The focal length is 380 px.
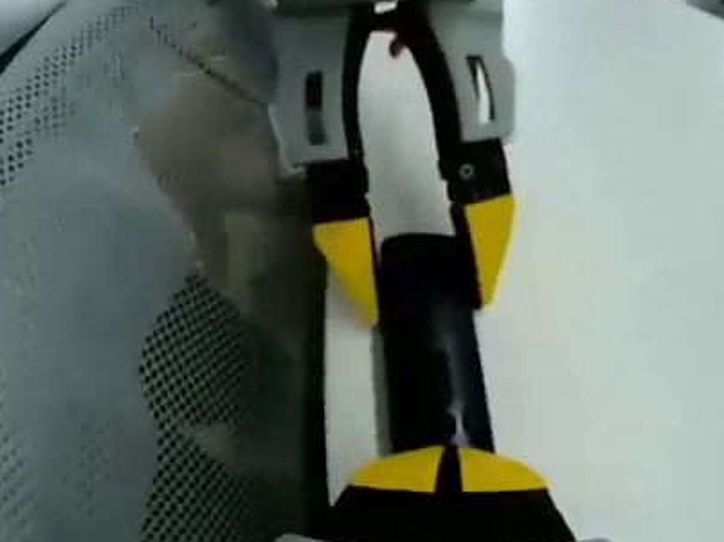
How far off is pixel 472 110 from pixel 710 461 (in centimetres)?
19.2

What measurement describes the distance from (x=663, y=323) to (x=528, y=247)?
8.2cm

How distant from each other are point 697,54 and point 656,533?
0.542 metres

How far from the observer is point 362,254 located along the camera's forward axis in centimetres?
14.0

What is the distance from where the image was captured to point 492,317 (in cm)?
16.2

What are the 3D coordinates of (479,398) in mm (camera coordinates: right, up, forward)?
(43, -49, 133)

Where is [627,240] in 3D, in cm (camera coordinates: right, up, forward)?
(14.3, 1.6, 17.0)

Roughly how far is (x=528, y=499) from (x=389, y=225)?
0.487 feet

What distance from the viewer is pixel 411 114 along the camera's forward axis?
0.786 ft

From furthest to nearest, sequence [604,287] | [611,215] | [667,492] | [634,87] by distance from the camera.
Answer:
[634,87] > [611,215] > [604,287] > [667,492]

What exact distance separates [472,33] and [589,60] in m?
0.260

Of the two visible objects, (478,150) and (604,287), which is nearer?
(478,150)

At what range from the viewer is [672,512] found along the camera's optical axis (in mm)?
98

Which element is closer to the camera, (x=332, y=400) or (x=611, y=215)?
(x=332, y=400)

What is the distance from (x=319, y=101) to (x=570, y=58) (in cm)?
28.4

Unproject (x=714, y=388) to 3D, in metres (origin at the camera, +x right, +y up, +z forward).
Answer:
(0.168, -0.062, 0.120)

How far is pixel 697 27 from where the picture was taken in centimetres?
34.2

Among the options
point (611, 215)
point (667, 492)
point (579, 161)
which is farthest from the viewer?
point (579, 161)

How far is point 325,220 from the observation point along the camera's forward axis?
0.137 m

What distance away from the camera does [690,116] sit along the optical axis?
220 mm

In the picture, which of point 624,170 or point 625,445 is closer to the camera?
point 625,445

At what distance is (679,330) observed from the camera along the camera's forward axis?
0.139 meters

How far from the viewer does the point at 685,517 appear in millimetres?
94
